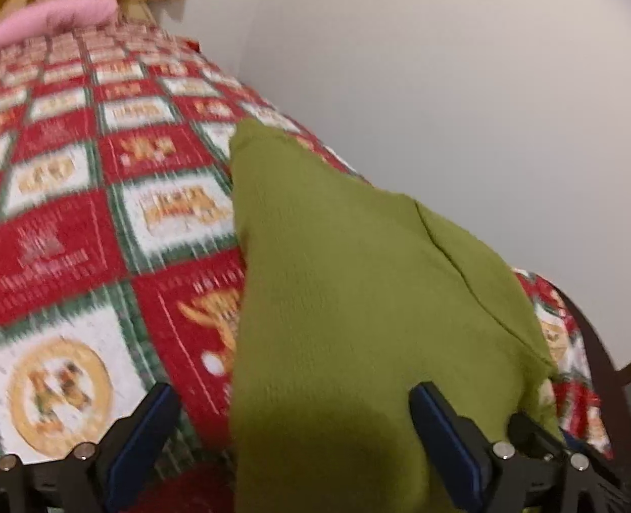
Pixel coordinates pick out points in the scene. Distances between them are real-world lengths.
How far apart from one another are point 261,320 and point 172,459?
6.5cm

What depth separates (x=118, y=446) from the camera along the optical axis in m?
0.058

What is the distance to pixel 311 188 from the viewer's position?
17.7 cm

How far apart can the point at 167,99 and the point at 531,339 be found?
1.420ft

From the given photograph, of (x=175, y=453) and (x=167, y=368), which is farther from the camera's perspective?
(x=167, y=368)

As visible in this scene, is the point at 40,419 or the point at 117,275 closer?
the point at 40,419

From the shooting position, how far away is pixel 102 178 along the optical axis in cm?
18.4

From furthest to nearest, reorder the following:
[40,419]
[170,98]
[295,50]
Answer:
1. [295,50]
2. [170,98]
3. [40,419]

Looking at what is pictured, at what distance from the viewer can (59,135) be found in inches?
8.18

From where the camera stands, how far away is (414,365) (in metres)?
0.120

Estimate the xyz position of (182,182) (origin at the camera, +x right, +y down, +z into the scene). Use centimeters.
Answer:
(-9.6, -5.7, 21.0)

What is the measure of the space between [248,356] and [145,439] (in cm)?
4.9

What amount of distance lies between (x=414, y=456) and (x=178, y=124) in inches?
12.96

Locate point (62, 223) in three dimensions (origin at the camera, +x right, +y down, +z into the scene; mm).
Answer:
(-153, -27, 143)

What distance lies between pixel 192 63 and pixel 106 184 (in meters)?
0.475

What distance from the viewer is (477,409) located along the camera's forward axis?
0.126 metres

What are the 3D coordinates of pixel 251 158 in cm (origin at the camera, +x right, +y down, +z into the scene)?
(-4.1, -6.7, 19.7)

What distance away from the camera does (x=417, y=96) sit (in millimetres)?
999

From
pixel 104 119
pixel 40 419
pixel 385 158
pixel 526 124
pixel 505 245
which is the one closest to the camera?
pixel 40 419

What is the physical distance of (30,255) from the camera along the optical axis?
4.64 inches

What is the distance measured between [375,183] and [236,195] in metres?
1.151

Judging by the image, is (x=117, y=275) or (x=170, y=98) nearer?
(x=117, y=275)

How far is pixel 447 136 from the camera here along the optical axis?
3.173 feet
